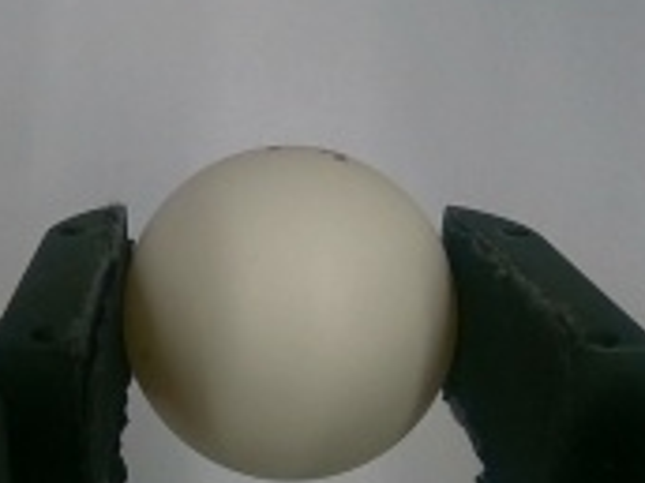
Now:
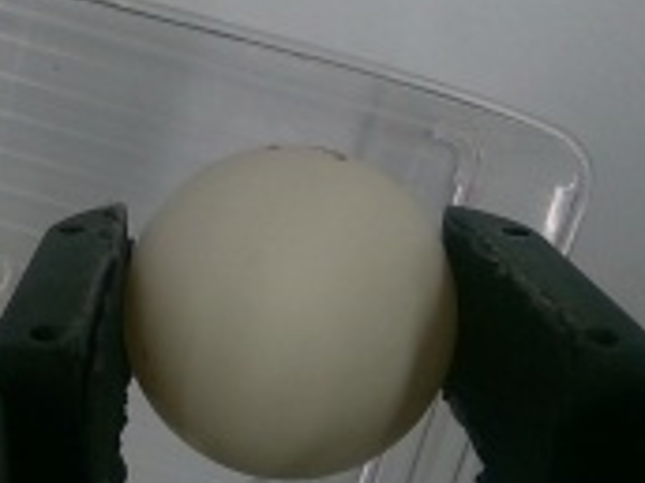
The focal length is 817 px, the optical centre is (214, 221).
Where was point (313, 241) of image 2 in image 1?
moved
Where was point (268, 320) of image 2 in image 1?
moved
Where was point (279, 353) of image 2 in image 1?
moved
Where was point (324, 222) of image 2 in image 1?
moved
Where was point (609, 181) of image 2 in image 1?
out of view
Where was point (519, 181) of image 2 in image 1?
out of view
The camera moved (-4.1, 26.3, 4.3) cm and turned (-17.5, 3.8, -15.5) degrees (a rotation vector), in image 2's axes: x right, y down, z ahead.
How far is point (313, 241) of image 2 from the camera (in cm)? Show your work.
Same point in image 1: it moved, so can't triangulate
Depth ≈ 7.8 cm
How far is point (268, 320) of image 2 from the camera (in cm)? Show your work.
Same point in image 1: it moved, so can't triangulate
Depth ≈ 7.6 cm
